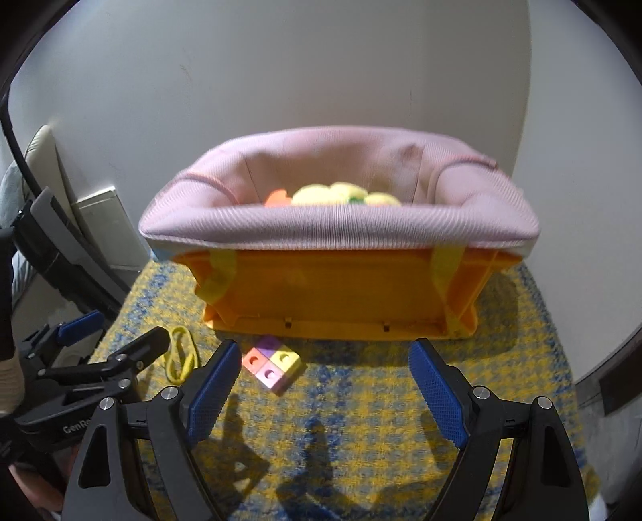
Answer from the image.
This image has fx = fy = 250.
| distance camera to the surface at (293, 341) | 223 mm |
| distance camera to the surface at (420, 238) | 107 mm |
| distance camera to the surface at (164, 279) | 286 mm |
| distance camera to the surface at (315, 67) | 251 mm |
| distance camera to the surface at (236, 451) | 152 mm |
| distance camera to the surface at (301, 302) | 189 mm |
